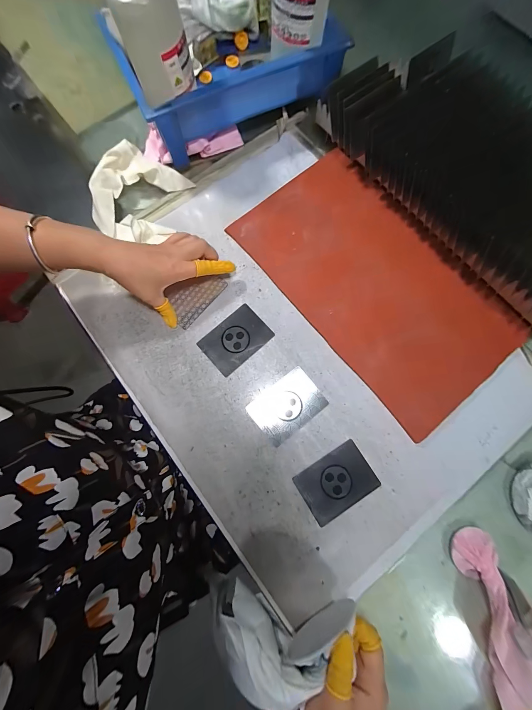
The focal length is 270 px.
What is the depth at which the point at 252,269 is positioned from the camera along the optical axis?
0.389m

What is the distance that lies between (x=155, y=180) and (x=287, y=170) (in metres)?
0.206

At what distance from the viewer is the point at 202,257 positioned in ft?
1.149

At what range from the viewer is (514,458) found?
335 millimetres

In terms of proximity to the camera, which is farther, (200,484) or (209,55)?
(209,55)

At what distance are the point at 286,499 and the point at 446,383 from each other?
0.808 feet

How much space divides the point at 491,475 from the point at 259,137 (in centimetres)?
58.8

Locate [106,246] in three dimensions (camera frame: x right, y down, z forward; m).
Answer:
(-0.178, -0.120, 0.301)

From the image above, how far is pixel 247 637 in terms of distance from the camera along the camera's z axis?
0.264m

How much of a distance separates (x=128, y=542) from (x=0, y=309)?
1.502 metres

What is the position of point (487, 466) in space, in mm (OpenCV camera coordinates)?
(265, 134, 325)

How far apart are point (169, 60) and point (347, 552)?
0.601m

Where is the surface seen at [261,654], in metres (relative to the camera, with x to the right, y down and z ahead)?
(-0.004, 0.277, 0.252)

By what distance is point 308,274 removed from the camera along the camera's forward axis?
0.379m

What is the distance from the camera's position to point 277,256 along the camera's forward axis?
1.274 ft

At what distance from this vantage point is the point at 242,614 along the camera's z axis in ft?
0.967

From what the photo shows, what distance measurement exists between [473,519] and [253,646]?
0.274 m

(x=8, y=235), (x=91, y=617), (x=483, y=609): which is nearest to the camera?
(x=91, y=617)

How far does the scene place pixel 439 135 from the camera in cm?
35.1

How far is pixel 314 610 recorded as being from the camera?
0.292 m

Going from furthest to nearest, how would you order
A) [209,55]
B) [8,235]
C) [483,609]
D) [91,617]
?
[209,55] > [483,609] > [8,235] > [91,617]

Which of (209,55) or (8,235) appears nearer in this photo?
(8,235)

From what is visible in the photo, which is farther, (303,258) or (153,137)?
(153,137)
